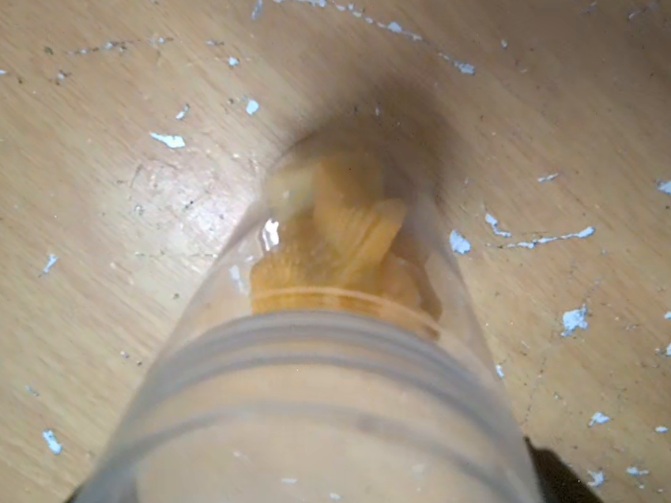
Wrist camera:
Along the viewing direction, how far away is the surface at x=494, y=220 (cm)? 18.3 centimetres.
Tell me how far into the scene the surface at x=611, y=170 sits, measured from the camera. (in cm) 17.4 centimetres.
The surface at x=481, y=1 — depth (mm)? 156 millimetres.
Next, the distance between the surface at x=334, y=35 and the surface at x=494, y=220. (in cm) 7.9 centimetres.
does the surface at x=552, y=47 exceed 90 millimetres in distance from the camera Yes.
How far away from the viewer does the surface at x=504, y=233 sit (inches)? 7.2 inches.
